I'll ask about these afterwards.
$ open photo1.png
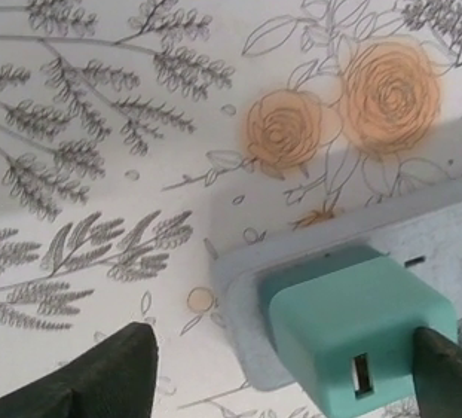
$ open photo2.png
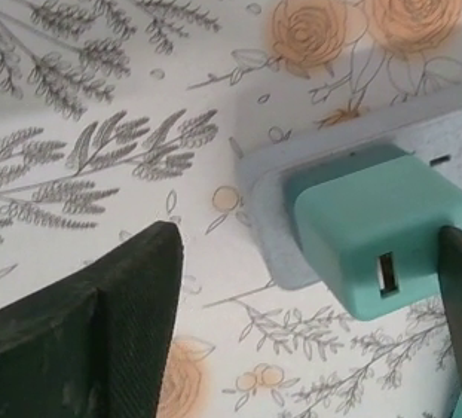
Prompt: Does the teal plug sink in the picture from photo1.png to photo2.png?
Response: No.

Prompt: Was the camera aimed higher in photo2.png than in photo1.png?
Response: No.

